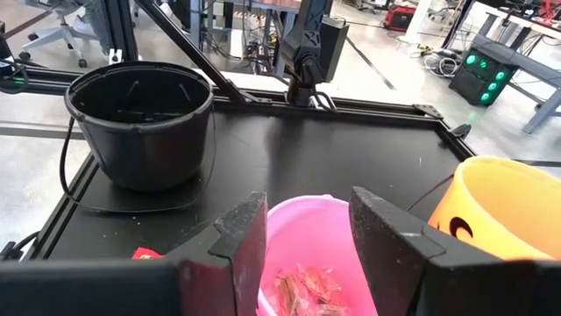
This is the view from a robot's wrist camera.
<question>I'm checking: point (x=231, y=247) further than 0.1 metres from the camera?
[A] No
[B] Yes</question>
<answer>A</answer>
<question>I'm checking: point (x=256, y=117) further than 0.3 metres from the camera?
[A] Yes
[B] No</question>
<answer>A</answer>
<question>I'm checking: point (x=66, y=36) further than 4 metres from the camera?
[A] No
[B] Yes</question>
<answer>A</answer>
<question>I'm checking: point (x=227, y=53) further than 3.6 metres from the camera?
[A] Yes
[B] No</question>
<answer>B</answer>
<question>I'm checking: point (x=318, y=244) further than 0.2 metres from the camera?
[A] No
[B] Yes</question>
<answer>B</answer>
<question>I'm checking: point (x=534, y=25) further than 4 metres from the camera?
[A] Yes
[B] No</question>
<answer>B</answer>
